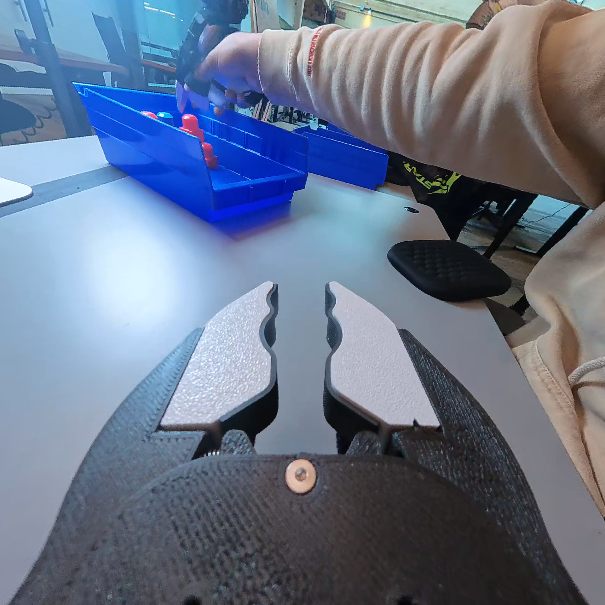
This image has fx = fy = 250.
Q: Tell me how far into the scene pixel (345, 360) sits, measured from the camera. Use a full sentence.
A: The estimated depth of pixel (345, 360) from the camera is 8.1 centimetres.
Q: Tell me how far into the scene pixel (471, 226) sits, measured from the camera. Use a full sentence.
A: The estimated depth of pixel (471, 226) from the camera is 298.3 centimetres.
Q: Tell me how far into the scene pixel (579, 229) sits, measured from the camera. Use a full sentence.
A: The estimated depth of pixel (579, 229) from the camera is 26.9 centimetres.
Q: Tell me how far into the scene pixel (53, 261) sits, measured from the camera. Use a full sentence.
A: The estimated depth of pixel (53, 261) from the camera is 23.6 centimetres.
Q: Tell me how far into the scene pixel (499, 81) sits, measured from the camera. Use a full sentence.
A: The estimated depth of pixel (499, 81) from the camera is 24.3 centimetres.
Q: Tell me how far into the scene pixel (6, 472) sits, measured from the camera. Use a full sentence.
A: The estimated depth of pixel (6, 472) from the camera is 12.3 centimetres.
